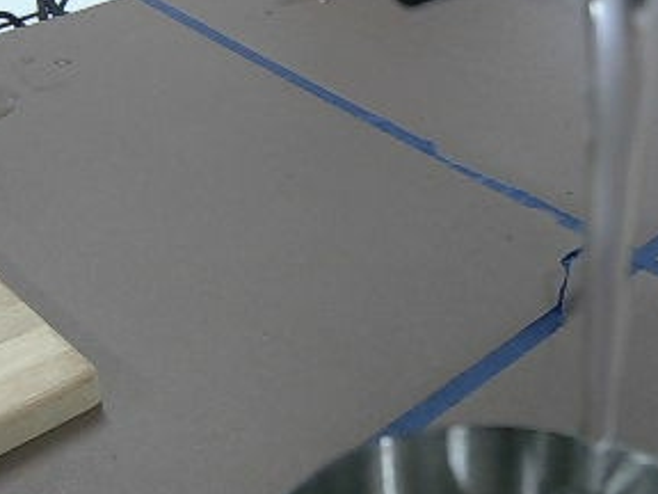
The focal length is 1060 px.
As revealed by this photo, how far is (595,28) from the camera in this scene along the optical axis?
11.5 cm

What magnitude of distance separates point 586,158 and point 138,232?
0.782 feet

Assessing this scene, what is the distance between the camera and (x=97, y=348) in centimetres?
42.9

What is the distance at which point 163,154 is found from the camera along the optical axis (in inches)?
21.86

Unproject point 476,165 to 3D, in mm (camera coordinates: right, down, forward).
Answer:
(78, -43, 557)

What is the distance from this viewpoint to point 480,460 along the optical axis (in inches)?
6.11

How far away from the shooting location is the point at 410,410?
0.403m

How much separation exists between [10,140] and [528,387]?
0.304 meters

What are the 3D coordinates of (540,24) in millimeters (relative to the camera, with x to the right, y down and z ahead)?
(142, -149, 712)

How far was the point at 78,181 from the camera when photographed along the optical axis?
1.745ft

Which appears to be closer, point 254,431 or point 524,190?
point 254,431

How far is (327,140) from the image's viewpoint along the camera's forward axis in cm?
57.2

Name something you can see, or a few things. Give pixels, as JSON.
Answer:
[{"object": "thin clear stream", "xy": [611, 170]}]

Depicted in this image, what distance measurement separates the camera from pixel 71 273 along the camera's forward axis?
0.470 meters

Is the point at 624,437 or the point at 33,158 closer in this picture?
the point at 624,437

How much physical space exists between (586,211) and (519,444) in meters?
0.382

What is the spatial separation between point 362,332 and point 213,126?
0.189m

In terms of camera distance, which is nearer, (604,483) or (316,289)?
(604,483)
